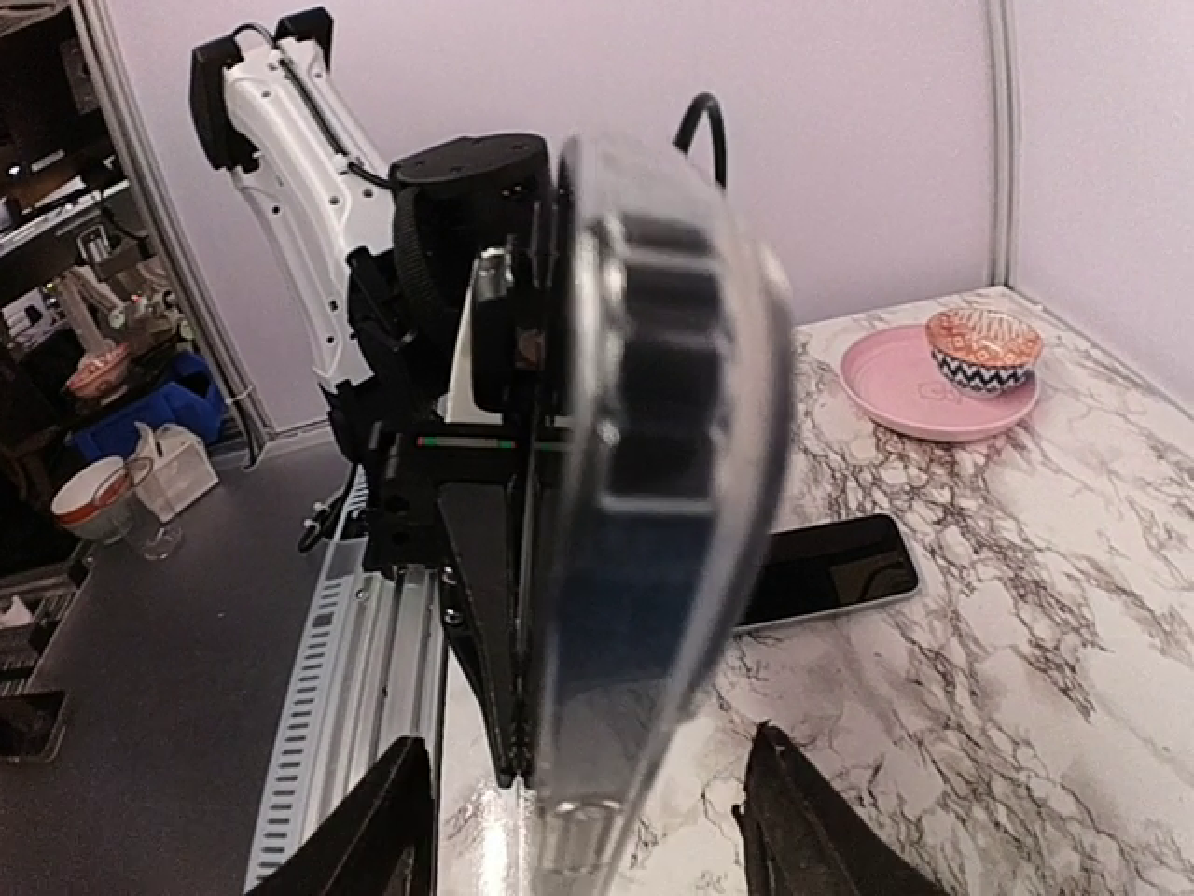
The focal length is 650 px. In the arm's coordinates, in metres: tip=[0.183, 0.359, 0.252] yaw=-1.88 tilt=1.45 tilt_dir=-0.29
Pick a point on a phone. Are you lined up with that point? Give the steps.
Phone: at (847, 564)
Spot straight below the gripper: below the image
Offset right in the image ≈ 0.136 m
Offset up in the image ≈ 0.242 m
Image right, in the arm's axes = (cos(yaw), sin(yaw)) = (cos(-1.88), sin(-1.88)) = (-0.304, -0.953)
Image up, in the arm's axes = (-sin(yaw), cos(yaw)) = (0.953, -0.304)
Move = offset right * image right + offset up * image up = 0.136 * (-0.304, -0.953) + 0.242 * (0.953, -0.304) = (0.189, -0.203) m
Target = tip + move = (0.183, 0.359) + (0.189, -0.203) = (0.372, 0.156) m
Length of the move = sqrt(0.189^2 + (-0.203)^2) = 0.277 m
Lined up (within 0.02 m)? 0.277 >= 0.02, so no
